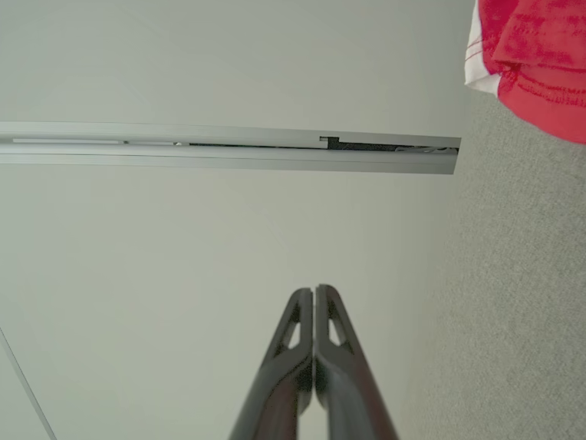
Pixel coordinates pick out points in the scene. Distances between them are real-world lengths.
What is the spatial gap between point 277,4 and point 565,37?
0.565 m

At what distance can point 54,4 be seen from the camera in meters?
0.653

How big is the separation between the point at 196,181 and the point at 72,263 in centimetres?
34.7

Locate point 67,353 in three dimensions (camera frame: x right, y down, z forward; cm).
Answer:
(-56.2, 33.1, 92.4)

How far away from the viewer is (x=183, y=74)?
68.2cm

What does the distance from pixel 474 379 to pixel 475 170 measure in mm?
177

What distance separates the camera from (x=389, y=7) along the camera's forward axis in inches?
24.01

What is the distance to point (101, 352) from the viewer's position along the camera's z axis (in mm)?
915

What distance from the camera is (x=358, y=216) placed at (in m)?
0.747

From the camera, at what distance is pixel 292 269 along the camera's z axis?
80.1cm

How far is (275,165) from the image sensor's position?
0.728 m

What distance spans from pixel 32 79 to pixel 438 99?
709 millimetres

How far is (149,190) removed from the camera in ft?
2.502

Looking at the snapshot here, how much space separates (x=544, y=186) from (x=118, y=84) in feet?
2.273

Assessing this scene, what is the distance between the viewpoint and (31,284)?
858mm

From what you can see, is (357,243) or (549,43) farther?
(357,243)

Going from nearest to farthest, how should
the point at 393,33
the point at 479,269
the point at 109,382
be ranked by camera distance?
the point at 479,269 → the point at 393,33 → the point at 109,382

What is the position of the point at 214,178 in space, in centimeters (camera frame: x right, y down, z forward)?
(-15.0, -7.8, 74.5)

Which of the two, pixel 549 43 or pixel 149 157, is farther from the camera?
pixel 149 157

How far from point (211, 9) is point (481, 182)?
525 mm

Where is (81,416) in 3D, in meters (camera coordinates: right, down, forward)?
(-0.586, 0.542, 1.005)

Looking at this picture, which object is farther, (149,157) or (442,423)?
(149,157)

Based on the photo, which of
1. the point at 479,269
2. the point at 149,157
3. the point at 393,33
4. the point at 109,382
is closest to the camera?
the point at 479,269
